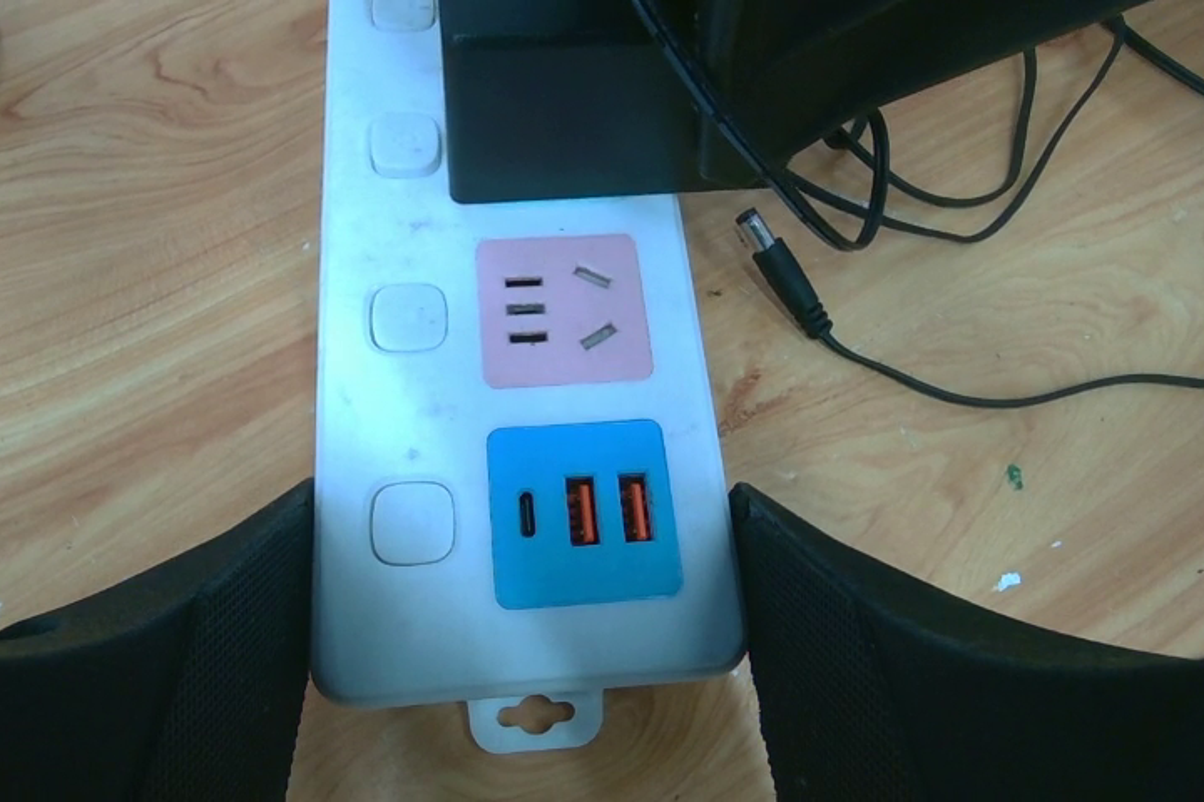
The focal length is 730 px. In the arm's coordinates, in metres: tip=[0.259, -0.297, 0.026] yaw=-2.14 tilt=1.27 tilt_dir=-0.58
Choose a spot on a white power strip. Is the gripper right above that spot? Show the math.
White power strip: at (527, 568)
Spot straight below the gripper: (539, 498)
Error right in the picture ≈ -0.002 m
Error up in the picture ≈ -0.018 m
Picture right, in the arm's axes = (cos(yaw), sin(yaw)) = (cos(-2.14), sin(-2.14)) = (-0.539, -0.842)
Picture up, in the arm's axes = (-sin(yaw), cos(yaw)) = (0.842, -0.539)
Move = error right × picture right + error up × picture up = -0.002 × (-0.539, -0.842) + (-0.018) × (0.842, -0.539) = (-0.014, 0.011) m
New position = tip + move = (0.259, -0.297) + (-0.014, 0.011) = (0.245, -0.286) m
Length of the move = √((-0.014)² + 0.011²) = 0.018 m
Lined up (within 0.02 m)? 0.018 < 0.02, so yes
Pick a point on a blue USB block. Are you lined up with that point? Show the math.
Blue USB block: at (581, 493)
Spot straight below the gripper: (539, 498)
Error right in the picture ≈ 0.008 m
Error up in the picture ≈ -0.003 m
Picture right, in the arm's axes = (cos(yaw), sin(yaw)) = (cos(-2.14), sin(-2.14)) = (-0.539, -0.842)
Picture up, in the arm's axes = (-sin(yaw), cos(yaw)) = (0.842, -0.539)
Move = error right × picture right + error up × picture up = 0.008 × (-0.539, -0.842) + (-0.003) × (0.842, -0.539) = (-0.007, -0.005) m
New position = tip + move = (0.259, -0.297) + (-0.007, -0.005) = (0.252, -0.302) m
Length of the move = √((-0.007)² + (-0.005)²) = 0.009 m
Lined up (within 0.02 m)? 0.009 < 0.02, so yes
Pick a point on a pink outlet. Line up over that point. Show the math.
Pink outlet: at (562, 283)
Spot straight below the gripper: (539, 498)
Error right in the picture ≈ 0.004 m
Error up in the picture ≈ 0.040 m
Picture right, in the arm's axes = (cos(yaw), sin(yaw)) = (cos(-2.14), sin(-2.14)) = (-0.539, -0.842)
Picture up, in the arm's axes = (-sin(yaw), cos(yaw)) = (0.842, -0.539)
Move = error right × picture right + error up × picture up = 0.004 × (-0.539, -0.842) + 0.040 × (0.842, -0.539) = (0.032, -0.025) m
New position = tip + move = (0.259, -0.297) + (0.032, -0.025) = (0.291, -0.322) m
Length of the move = √(0.032² + (-0.025)²) = 0.041 m
Already lined up (within 0.02 m)? 0.041 ≥ 0.02, so no
